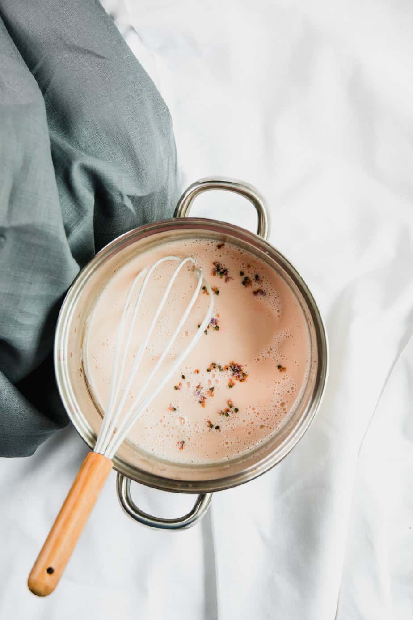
Would a 15 cm slot accommodate the silver pot rim @ <215, 230> widthwise?
a: Yes b: No
Answer: b
Would a 50 cm slot accommodate the stainless steel saucepan @ <79, 385> widthwise?
a: Yes b: No
Answer: a
Would a 4 cm slot accommodate the light wood handle @ <69, 524> widthwise?
a: No b: Yes
Answer: b
Using depth, how far is the white silicone whisk @ <114, 422> from the silver pot rim @ <215, 230>?
a: 17.2 cm b: 26.2 cm
Answer: a
In the real world, how long is the white silicone whisk @ <114, 422>?
a: 26.0 cm b: 57.2 cm
Answer: a
